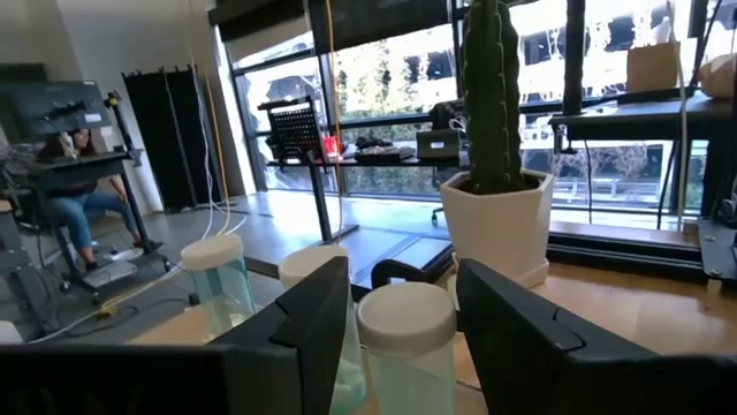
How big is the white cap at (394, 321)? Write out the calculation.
Real span ≈ 2.5 cm
Edge pixels: (359, 324), (454, 316)
Apparent span = √((454 − 359)² + (324 − 316)²) = 95 px
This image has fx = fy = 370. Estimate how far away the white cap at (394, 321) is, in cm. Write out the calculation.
Distance from the camera = focal length × real span ÷ apparent span = 370 × 2.5 ÷ 95 = 9.7 cm
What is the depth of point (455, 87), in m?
3.221
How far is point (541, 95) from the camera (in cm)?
284.9
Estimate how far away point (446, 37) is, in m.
3.133
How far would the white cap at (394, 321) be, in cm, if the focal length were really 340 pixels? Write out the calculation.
Distance from the camera = focal length × real span ÷ apparent span = 340 × 2.5 ÷ 95 = 8.9 cm
